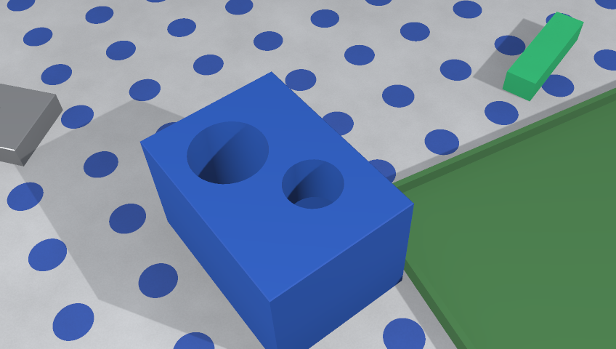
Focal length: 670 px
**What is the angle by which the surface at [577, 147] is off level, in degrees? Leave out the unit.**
0

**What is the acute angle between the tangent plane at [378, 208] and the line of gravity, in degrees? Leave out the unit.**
90

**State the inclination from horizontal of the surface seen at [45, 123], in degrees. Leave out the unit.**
90

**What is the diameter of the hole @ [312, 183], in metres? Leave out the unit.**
0.029

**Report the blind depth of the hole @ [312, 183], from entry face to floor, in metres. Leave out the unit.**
0.030

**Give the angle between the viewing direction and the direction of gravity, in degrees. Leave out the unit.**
38

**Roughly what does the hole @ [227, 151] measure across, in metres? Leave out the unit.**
0.040

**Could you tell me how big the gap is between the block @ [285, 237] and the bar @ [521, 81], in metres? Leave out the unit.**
0.150

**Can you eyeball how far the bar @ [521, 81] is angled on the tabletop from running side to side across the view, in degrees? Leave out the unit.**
52

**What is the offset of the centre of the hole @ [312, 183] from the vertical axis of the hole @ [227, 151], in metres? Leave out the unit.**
0.046

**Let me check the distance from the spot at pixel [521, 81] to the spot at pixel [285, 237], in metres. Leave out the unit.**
0.221

